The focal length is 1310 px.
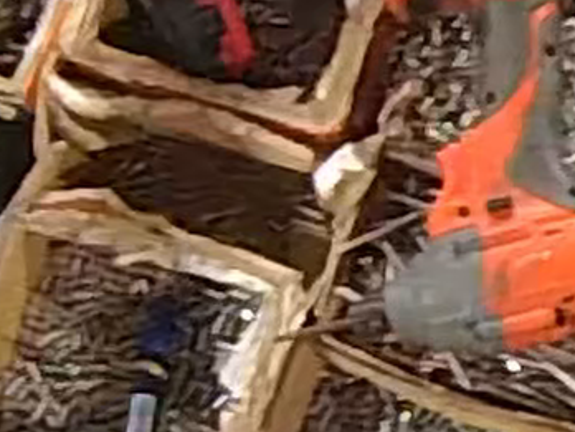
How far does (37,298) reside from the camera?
69.1 centimetres

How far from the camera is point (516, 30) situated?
0.603 metres

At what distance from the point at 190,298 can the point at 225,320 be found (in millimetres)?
21

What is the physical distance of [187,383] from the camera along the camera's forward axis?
0.665m

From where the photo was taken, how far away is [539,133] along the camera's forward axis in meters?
0.594

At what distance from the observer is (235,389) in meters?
0.640

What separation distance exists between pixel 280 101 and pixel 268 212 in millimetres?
65

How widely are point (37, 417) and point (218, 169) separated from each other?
15.7 cm

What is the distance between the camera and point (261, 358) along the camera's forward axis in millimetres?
631

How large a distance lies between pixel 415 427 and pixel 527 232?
0.131 meters

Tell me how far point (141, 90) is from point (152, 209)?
0.061 metres

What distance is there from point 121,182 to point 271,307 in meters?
0.122

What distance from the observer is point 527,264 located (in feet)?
1.871

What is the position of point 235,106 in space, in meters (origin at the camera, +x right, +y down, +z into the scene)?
(-0.025, -0.054, 0.668)

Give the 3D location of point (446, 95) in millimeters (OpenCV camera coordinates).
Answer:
(83, -63, 686)

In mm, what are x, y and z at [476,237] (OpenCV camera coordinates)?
(84, 9, 581)

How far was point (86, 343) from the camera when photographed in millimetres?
685

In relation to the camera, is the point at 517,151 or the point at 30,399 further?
the point at 30,399

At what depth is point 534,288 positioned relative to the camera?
570 mm
